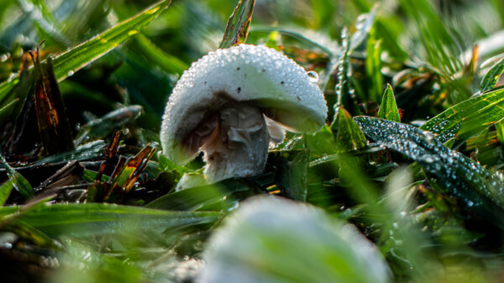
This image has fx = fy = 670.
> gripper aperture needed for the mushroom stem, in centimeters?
1.4 centimetres
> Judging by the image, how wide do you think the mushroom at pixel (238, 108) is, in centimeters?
3.7 centimetres
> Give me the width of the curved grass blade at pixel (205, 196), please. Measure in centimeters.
0.5 centimetres
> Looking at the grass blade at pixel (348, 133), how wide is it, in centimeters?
0.6 centimetres
